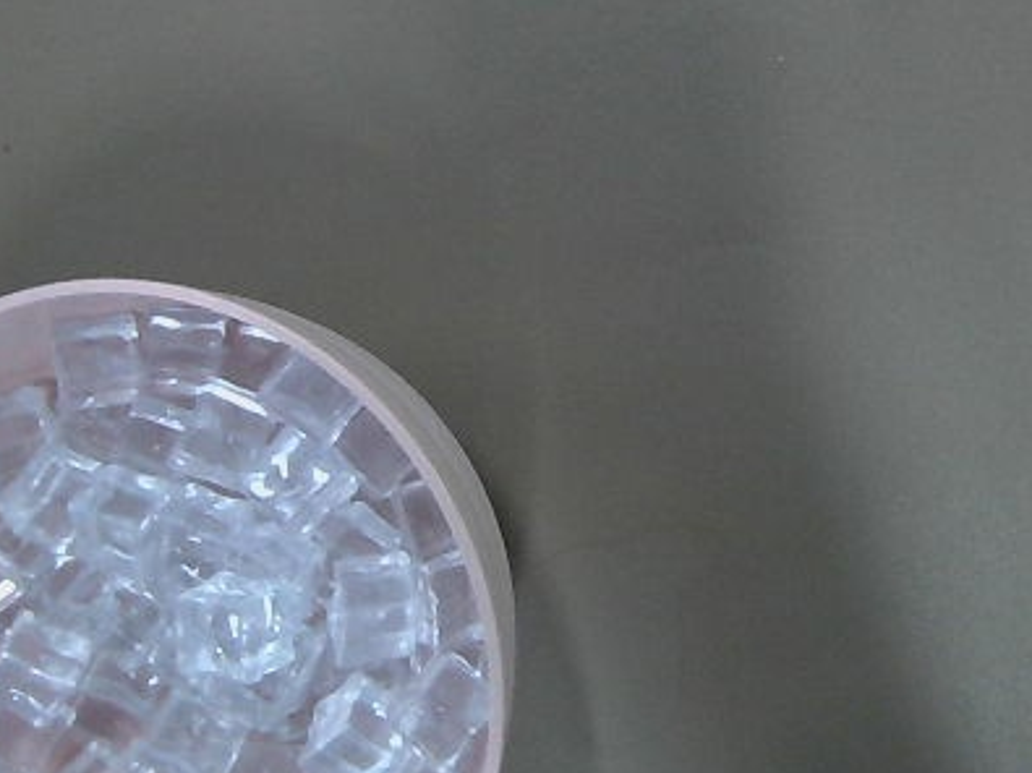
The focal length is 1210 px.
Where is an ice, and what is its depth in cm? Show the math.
Position in the image: (369, 607)
Edges: (365, 558), (381, 662)
Apparent size = √((381 - 365)² + (662 - 558)²) = 105 px
Actual size ≈ 2.9 cm
Depth = focal length × actual size / apparent size = 1210 × 2.9 / 105 = 33.4 cm
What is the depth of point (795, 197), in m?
0.366
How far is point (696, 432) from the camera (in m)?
0.376
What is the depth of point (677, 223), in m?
0.373
